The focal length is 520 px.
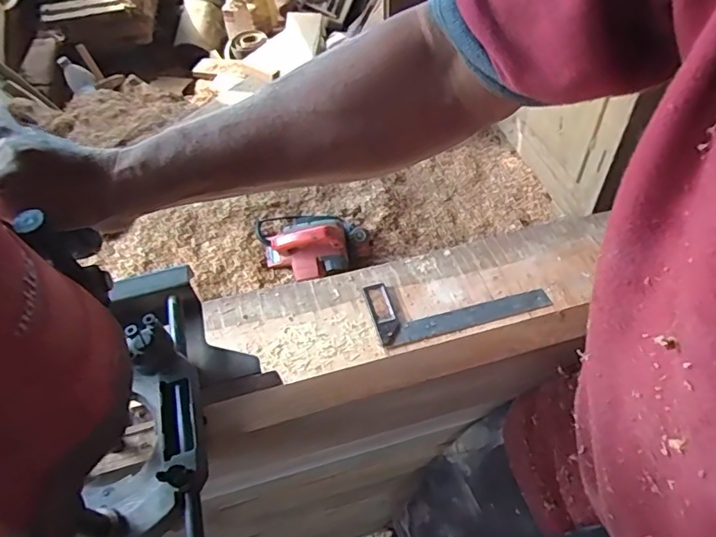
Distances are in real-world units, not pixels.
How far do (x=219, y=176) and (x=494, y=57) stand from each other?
0.183 meters

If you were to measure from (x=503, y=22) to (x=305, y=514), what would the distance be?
74.7 centimetres

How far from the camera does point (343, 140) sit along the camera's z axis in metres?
0.336

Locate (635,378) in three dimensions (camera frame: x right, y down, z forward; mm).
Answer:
(141, 56, 266)

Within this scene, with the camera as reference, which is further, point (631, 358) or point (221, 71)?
point (221, 71)

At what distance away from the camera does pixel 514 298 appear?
914mm

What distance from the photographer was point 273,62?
1911mm

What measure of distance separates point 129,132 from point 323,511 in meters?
1.254

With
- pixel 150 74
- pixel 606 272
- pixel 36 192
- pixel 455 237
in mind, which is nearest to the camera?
pixel 606 272

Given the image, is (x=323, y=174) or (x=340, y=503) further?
(x=340, y=503)

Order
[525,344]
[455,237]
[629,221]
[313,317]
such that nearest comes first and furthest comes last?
[629,221]
[525,344]
[313,317]
[455,237]

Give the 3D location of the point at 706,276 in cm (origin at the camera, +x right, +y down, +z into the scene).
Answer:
(13.2, 0.3, 19.8)

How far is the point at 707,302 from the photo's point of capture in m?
0.198

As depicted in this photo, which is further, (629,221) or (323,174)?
(323,174)

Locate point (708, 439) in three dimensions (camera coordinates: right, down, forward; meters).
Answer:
(0.141, 0.069, 0.210)

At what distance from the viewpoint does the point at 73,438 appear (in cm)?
27.0

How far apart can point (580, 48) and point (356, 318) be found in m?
0.691

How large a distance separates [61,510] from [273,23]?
2477mm

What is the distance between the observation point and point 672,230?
9.19 inches

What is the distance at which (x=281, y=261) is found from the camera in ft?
4.363

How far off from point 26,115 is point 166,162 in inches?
67.96

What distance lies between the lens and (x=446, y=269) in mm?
961

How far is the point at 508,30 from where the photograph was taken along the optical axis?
0.887 feet
